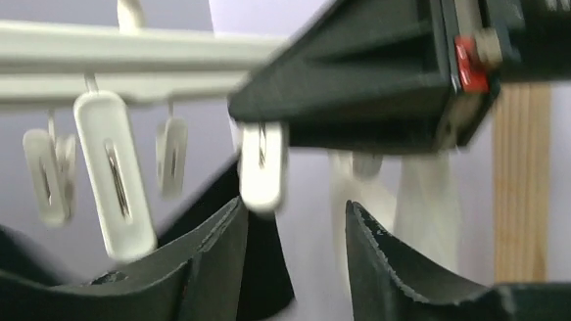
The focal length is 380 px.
> The white clip seen at column 264, row 141 is on the left or the right of the end effector?
left
